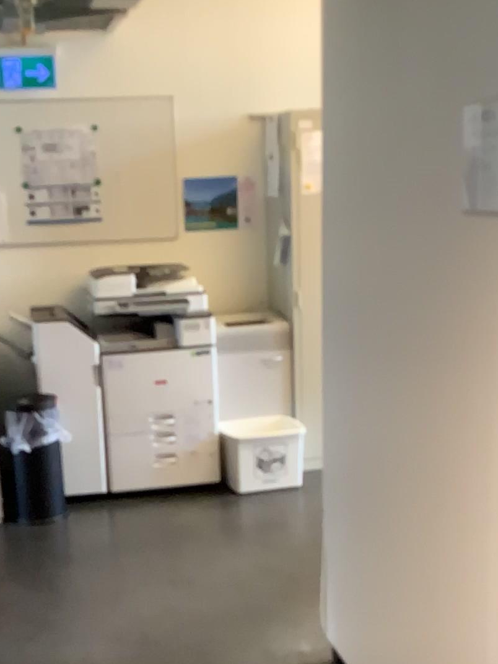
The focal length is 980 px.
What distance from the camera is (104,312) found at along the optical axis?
4859 millimetres

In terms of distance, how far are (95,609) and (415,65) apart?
2301 mm

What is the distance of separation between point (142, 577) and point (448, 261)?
7.28ft

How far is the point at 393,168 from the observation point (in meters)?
2.48

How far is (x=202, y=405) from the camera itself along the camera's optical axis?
496 cm

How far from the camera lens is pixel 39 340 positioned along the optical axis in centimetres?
484

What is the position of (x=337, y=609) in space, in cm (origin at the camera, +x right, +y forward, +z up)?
(28, 312, -89)

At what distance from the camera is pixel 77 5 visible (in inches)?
164

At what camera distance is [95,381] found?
15.8 ft

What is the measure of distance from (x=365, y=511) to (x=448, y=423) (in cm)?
67

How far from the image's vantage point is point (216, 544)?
13.8ft

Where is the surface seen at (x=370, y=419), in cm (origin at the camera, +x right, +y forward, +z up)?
(33, 274, -24)

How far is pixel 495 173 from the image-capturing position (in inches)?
77.2

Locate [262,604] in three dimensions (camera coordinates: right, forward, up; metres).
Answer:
(0.05, 3.63, -1.03)

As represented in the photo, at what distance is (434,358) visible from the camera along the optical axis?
7.50 feet
